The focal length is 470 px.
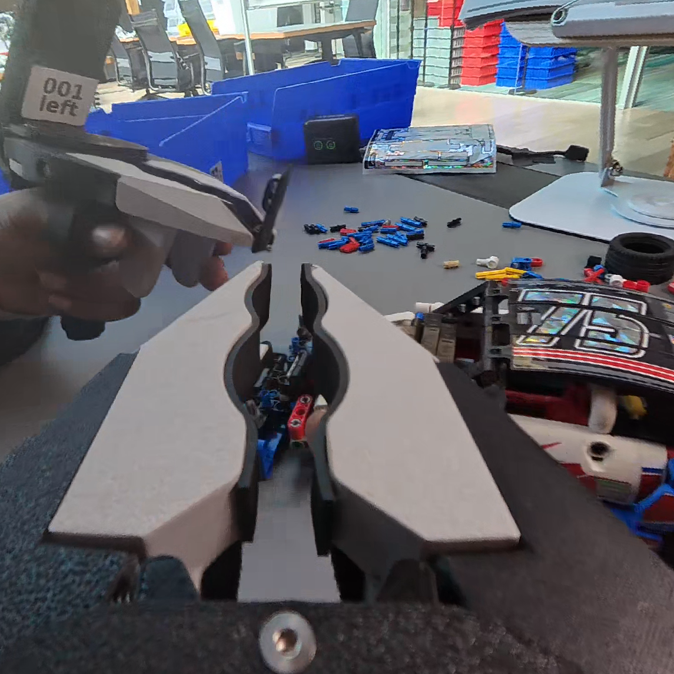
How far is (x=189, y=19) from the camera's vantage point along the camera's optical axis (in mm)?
3124

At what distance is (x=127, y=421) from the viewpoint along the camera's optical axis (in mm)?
78

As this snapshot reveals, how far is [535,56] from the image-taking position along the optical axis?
4.438 metres

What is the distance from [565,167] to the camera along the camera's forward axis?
58.5 cm

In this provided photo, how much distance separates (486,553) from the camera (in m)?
0.066

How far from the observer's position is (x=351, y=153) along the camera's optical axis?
0.657 metres

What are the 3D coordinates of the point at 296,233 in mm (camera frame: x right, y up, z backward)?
(-44, 108, -476)

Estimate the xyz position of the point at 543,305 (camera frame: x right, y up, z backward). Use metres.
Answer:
(0.089, 0.016, -0.218)

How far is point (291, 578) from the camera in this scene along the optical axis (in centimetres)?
19.5

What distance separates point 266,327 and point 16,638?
0.959 feet

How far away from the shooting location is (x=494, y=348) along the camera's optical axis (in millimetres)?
200

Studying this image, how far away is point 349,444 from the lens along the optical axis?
78mm

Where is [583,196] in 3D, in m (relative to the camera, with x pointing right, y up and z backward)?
(0.241, 0.144, -0.493)

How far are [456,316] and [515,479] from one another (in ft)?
0.607
